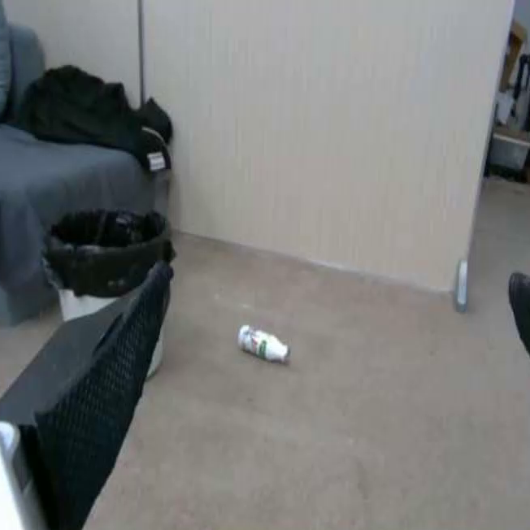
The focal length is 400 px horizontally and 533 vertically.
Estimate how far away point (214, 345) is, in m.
1.08
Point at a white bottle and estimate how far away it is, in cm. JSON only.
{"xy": [255, 342], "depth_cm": 104.2}
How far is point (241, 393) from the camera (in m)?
0.94
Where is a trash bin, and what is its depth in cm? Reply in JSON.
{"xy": [101, 253], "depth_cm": 76.8}
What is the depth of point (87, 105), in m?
1.46
